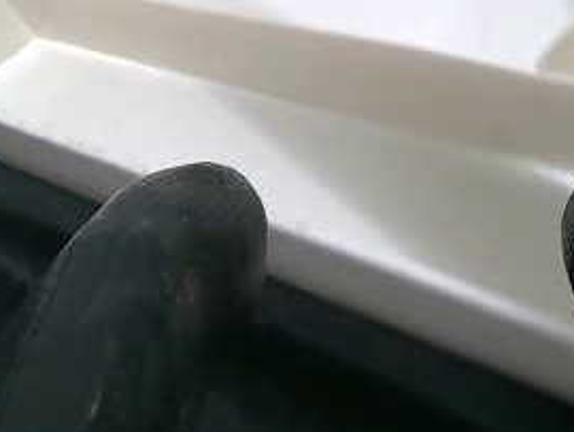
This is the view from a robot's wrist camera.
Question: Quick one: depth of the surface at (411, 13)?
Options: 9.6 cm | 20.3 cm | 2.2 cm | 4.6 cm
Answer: 20.3 cm

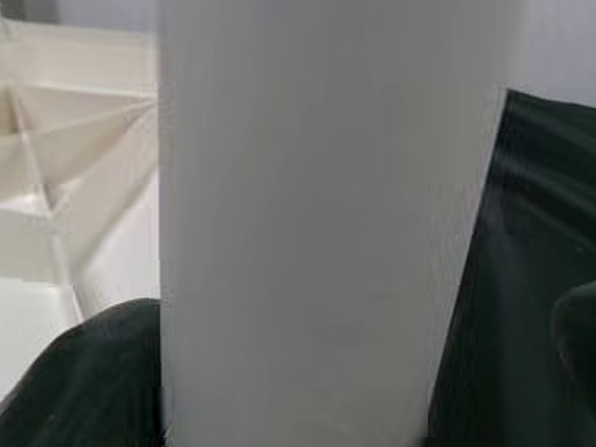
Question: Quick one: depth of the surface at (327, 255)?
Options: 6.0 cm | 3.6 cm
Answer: 6.0 cm

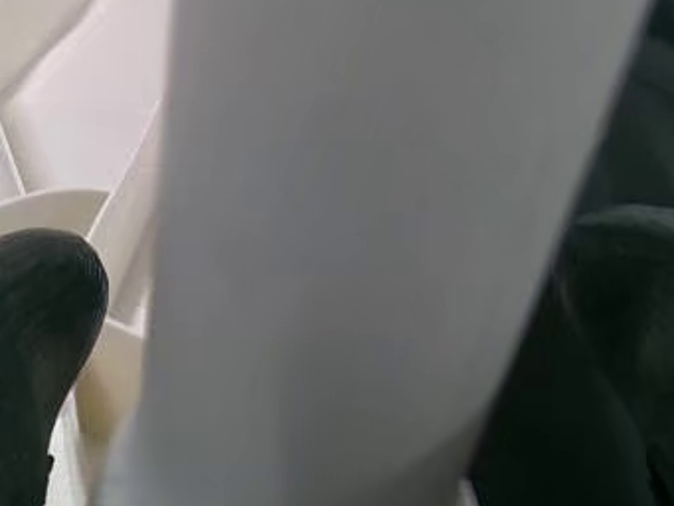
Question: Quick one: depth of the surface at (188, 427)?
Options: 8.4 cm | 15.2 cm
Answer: 8.4 cm

